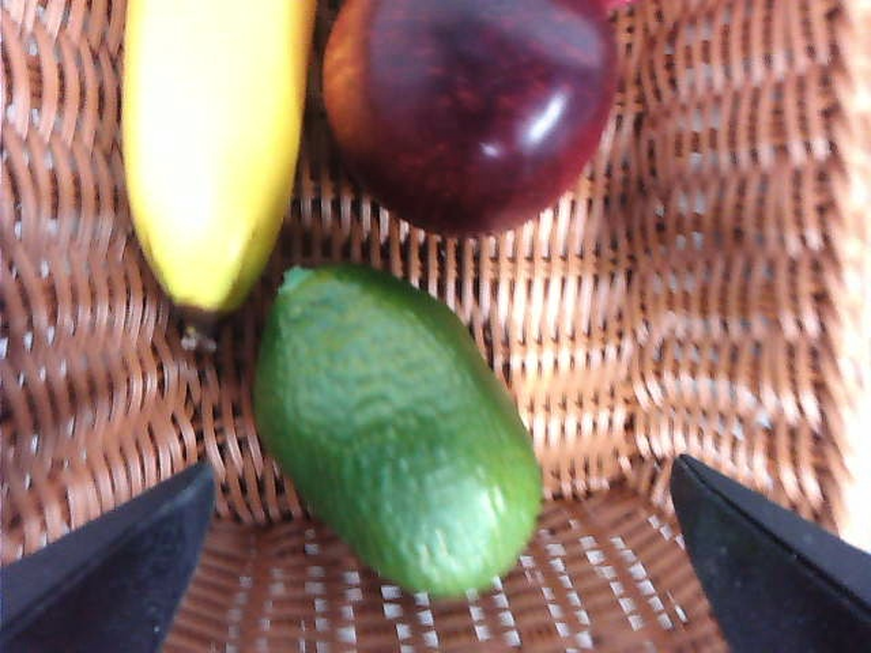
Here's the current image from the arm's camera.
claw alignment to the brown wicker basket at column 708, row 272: Right: 3 inches, up: 1 inch.
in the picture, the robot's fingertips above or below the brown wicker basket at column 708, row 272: Below.
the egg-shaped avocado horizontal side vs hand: Left.
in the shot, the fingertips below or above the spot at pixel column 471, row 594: Above.
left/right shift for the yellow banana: Left: 2 inches.
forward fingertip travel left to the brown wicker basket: 2 inches.
